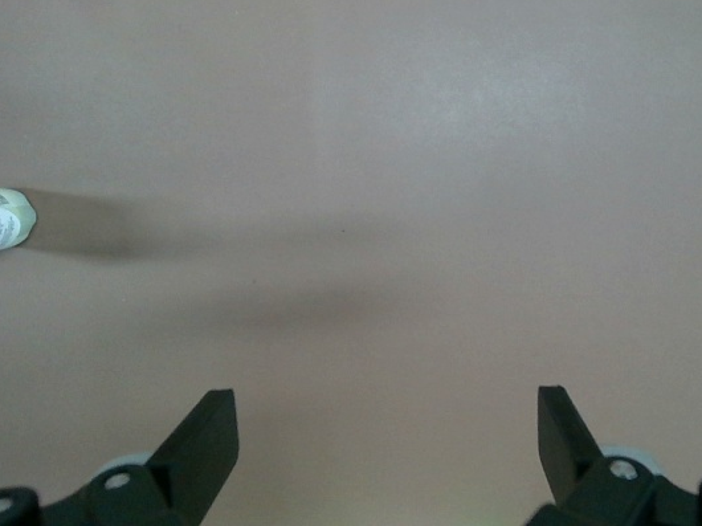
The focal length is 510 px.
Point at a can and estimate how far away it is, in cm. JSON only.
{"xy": [9, 219], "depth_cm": 57.3}
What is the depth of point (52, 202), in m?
0.624
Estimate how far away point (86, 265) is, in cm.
63.6
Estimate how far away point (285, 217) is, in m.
0.637
